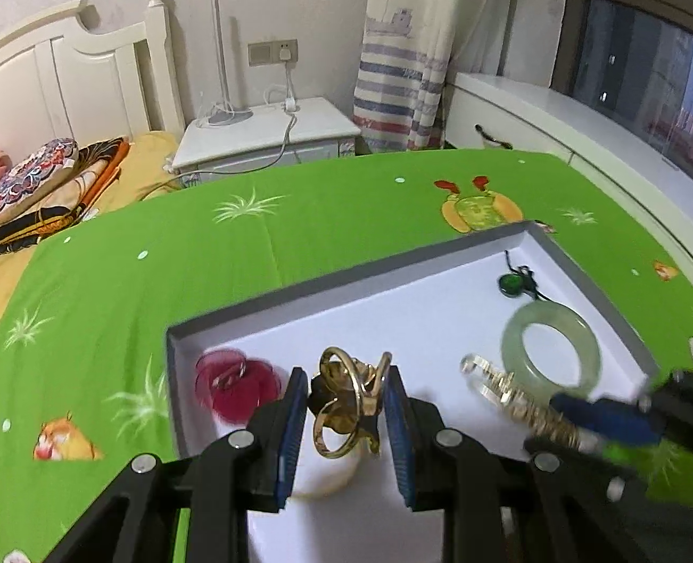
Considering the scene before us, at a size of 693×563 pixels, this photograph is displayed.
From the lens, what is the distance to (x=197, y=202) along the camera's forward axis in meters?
0.321

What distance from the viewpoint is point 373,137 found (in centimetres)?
93.8

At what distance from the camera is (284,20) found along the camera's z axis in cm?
86.7

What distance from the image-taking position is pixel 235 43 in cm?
87.7

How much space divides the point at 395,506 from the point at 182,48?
129.0cm

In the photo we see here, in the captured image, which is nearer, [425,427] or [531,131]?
[425,427]

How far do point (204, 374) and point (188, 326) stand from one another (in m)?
0.033

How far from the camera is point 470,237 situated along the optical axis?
0.770 feet

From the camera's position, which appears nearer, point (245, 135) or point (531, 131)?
point (531, 131)

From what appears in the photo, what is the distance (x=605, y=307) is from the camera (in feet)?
0.643

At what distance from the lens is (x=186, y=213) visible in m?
0.307

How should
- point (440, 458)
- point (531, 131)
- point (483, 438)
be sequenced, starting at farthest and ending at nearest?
point (531, 131), point (483, 438), point (440, 458)

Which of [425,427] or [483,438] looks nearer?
[425,427]

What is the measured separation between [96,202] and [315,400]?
0.887 meters

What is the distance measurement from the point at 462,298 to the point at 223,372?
16.8cm

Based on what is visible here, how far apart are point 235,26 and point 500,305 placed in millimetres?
1193

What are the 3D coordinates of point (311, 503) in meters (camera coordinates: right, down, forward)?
(-0.017, 0.110, 0.135)

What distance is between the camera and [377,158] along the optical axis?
38.4 centimetres

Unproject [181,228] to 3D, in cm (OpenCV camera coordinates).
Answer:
(-16.0, -5.3, 29.0)

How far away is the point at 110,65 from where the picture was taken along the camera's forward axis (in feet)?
2.340

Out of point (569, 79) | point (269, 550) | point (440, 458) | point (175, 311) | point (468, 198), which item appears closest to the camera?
point (440, 458)

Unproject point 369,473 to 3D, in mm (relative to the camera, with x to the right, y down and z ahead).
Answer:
(12, 98, 147)

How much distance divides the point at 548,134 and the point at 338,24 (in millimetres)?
899
